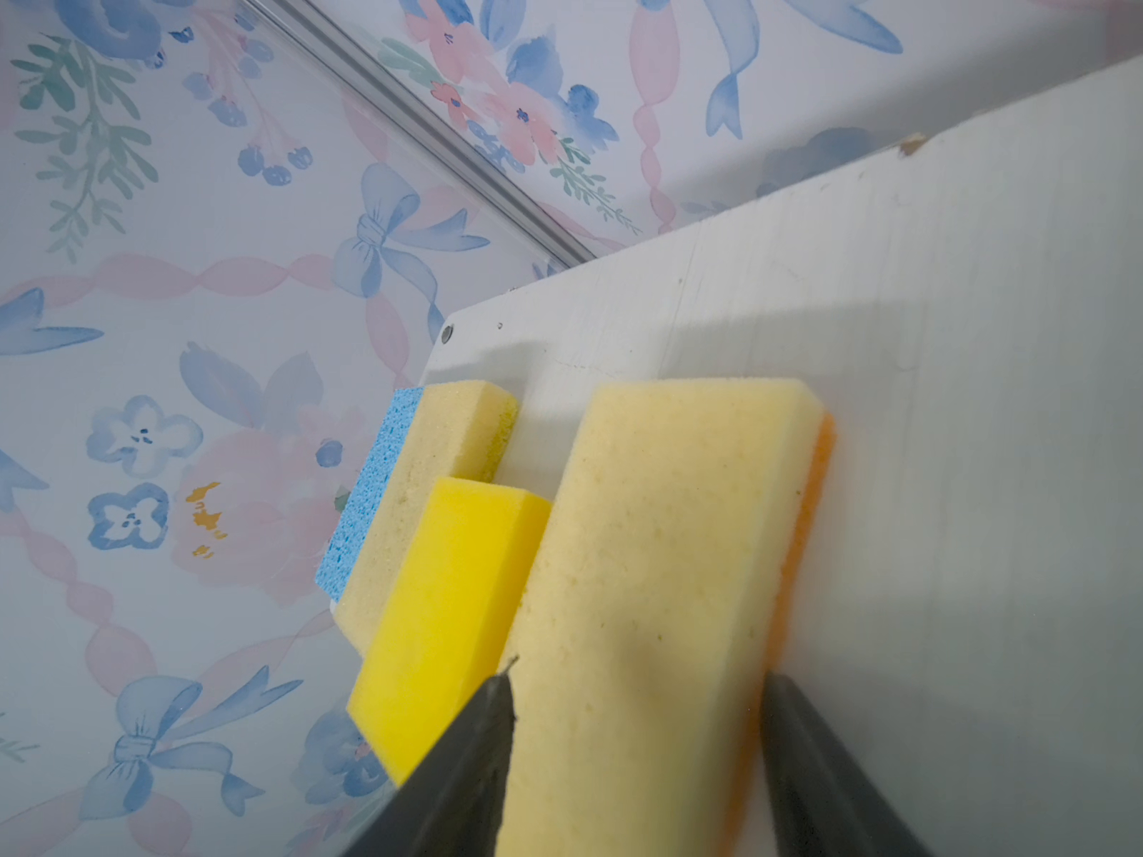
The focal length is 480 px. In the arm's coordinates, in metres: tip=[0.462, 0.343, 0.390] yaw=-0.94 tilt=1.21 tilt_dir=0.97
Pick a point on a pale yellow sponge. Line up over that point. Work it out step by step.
Pale yellow sponge: pixel (645, 638)
Going straight down, the gripper lands at: (645, 705)
Error right in the image ≈ 0.000 m
Error up in the image ≈ 0.012 m
Image right, in the arm's axes = (cos(yaw), sin(yaw)) = (cos(-0.94), sin(-0.94)) = (0.590, -0.808)
Image up, in the arm's axes = (-sin(yaw), cos(yaw)) = (0.808, 0.590)
Move = error right × image right + error up × image up = 0.000 × (0.590, -0.808) + 0.012 × (0.808, 0.590) = (0.010, 0.007) m
Target = tip + move = (0.462, 0.343) + (0.010, 0.007) = (0.472, 0.350) m
Length of the move = √(0.010² + 0.007²) = 0.012 m
Already lined up (within 0.02 m)? 0.012 < 0.02, so yes
